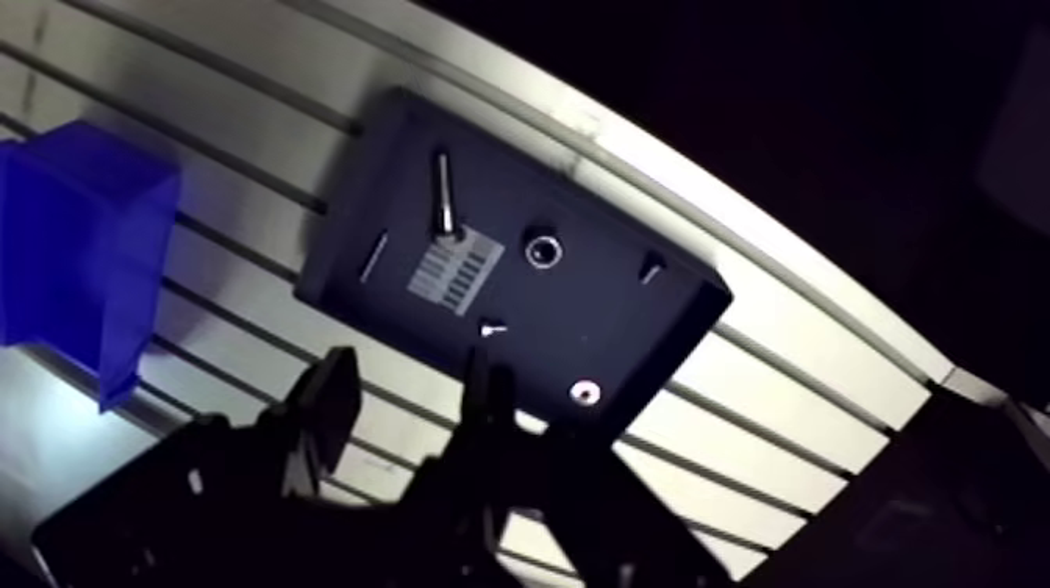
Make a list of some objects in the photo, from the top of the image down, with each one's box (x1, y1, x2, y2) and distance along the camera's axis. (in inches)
- black tray: [295, 91, 731, 439], 13.6 in
- blue plastic bin: [0, 122, 180, 410], 12.5 in
- small metal screw: [639, 253, 667, 286], 12.8 in

